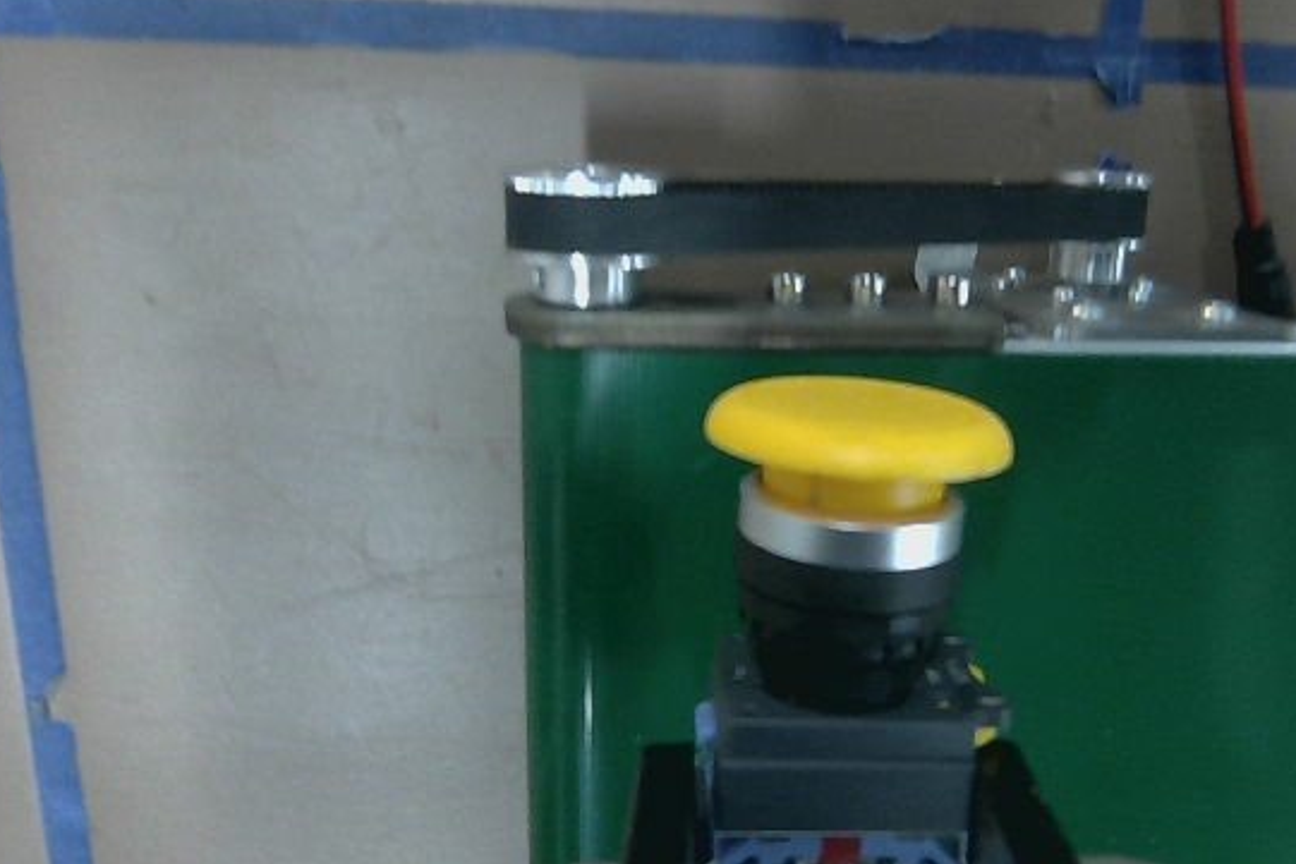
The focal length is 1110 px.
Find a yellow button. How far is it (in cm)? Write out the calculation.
Position in the image: (842, 443)
Opposite edges: (706, 435), (1010, 460)
Apparent size = sqrt((1010 - 706)^2 + (460 - 435)^2) = 305 px
Real size ≈ 4.0 cm
Depth = focal length * real size / apparent size = 1110 * 4.0 / 305 = 14.6 cm
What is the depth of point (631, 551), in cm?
18.6
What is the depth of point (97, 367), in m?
0.237
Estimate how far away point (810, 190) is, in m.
0.190
